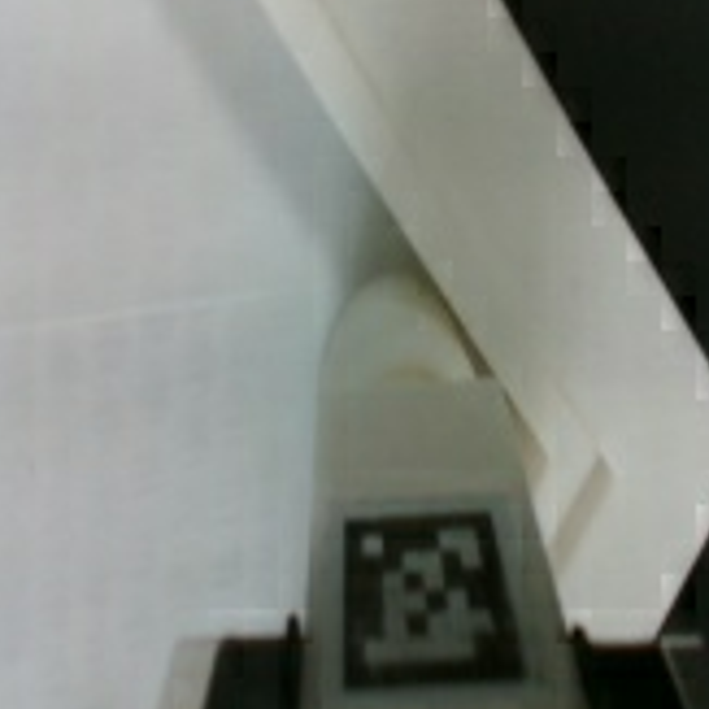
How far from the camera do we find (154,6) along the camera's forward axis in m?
0.14

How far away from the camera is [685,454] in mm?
127

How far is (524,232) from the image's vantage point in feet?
0.39

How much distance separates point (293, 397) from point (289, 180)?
0.087 ft

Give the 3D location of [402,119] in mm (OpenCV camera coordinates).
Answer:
(8, -22, 115)

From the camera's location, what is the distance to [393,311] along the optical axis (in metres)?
0.14

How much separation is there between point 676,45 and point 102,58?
0.385 feet

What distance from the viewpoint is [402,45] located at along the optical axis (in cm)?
11.3

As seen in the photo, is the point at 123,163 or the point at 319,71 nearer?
the point at 319,71

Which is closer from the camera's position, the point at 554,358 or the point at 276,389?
the point at 554,358

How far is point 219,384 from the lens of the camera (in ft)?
0.49

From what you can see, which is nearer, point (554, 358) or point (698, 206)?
point (554, 358)

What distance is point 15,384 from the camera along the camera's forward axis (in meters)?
0.15

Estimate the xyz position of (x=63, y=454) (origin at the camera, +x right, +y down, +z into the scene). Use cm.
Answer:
(-6.1, 1.2, 14.9)

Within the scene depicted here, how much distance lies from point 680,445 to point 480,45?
58 mm

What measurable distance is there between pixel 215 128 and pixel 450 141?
5.1cm

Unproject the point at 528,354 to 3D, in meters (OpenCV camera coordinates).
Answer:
(0.031, 0.000, 0.122)

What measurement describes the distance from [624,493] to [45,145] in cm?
11.8

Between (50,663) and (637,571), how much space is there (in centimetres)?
12.5

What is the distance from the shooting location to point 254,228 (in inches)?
5.63

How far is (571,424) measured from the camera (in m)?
0.12
